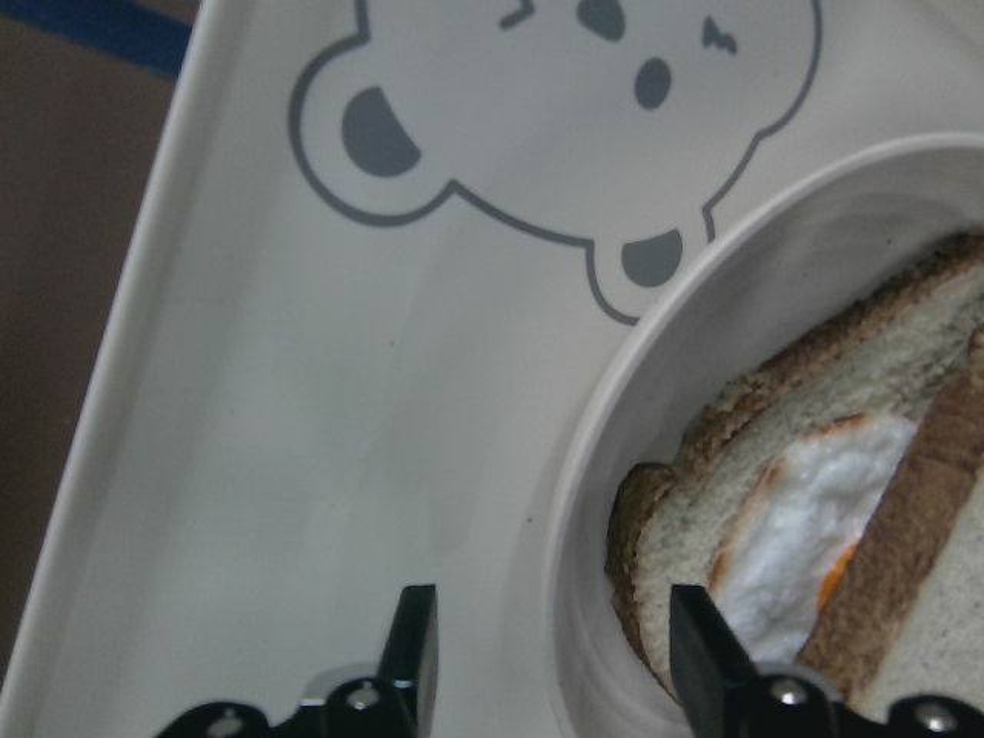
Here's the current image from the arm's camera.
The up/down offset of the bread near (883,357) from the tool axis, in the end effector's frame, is 6 centimetres up.
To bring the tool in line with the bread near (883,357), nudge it right.
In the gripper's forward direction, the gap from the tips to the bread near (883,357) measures 3 centimetres.
